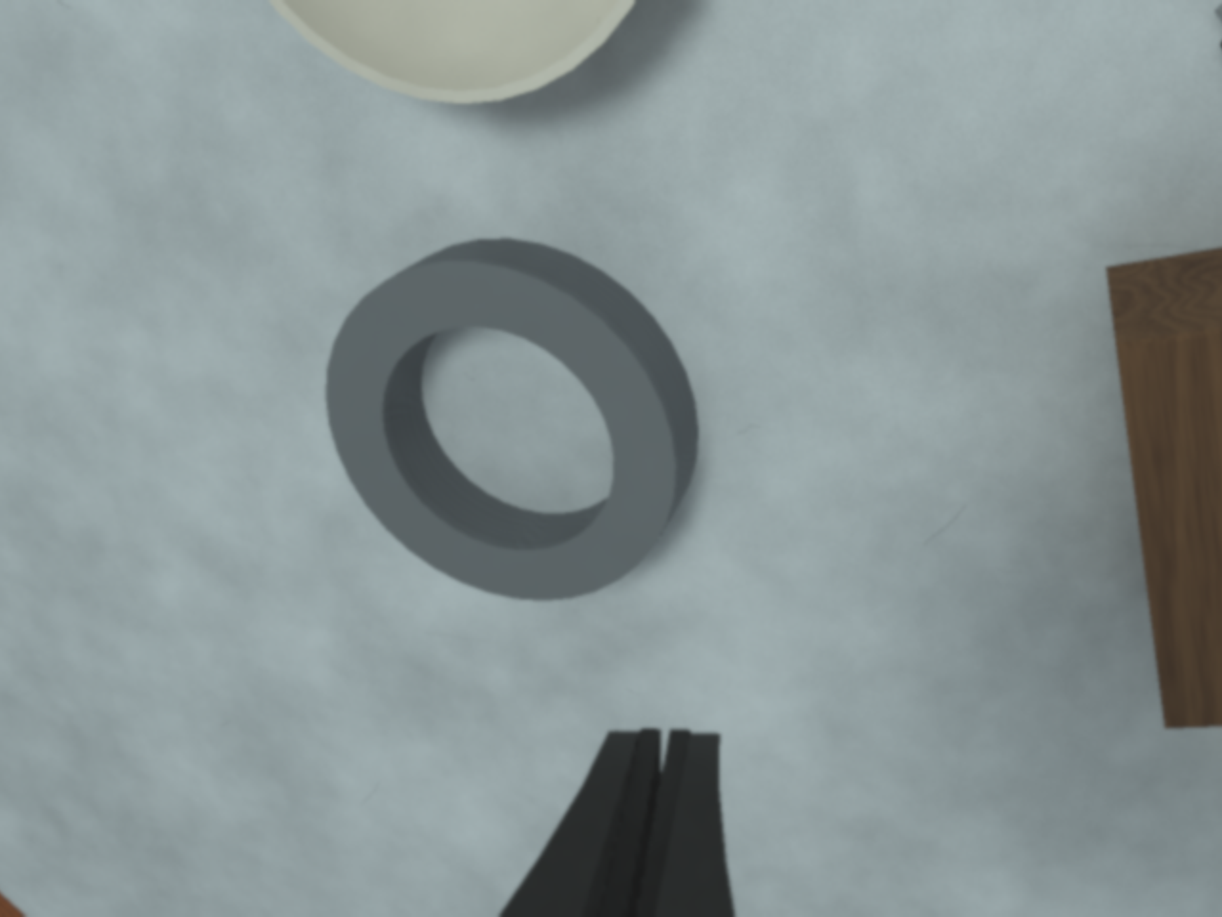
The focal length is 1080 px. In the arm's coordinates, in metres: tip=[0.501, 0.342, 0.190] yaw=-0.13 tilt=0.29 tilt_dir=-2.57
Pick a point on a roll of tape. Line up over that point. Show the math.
Roll of tape: at (432, 484)
Spot straight below the gripper: (907, 222)
Offset right in the image ~ -0.147 m
Offset up in the image ~ -0.096 m
Image right, in the arm's axes = (cos(yaw), sin(yaw)) = (cos(-0.13), sin(-0.13)) = (0.992, -0.130)
Image up, in the arm's axes = (-sin(yaw), cos(yaw)) = (0.130, 0.992)
Move = offset right * image right + offset up * image up = -0.147 * (0.992, -0.130) + (-0.096) * (0.130, 0.992) = (-0.158, -0.076) m
Goal = tip + move = (0.501, 0.342) + (-0.158, -0.076) = (0.343, 0.266) m
Distance to move = sqrt((-0.158)**2 + (-0.076)**2) = 0.175 m
Lined up to begin with (within 0.02 m)? 0.175 >= 0.02, so no
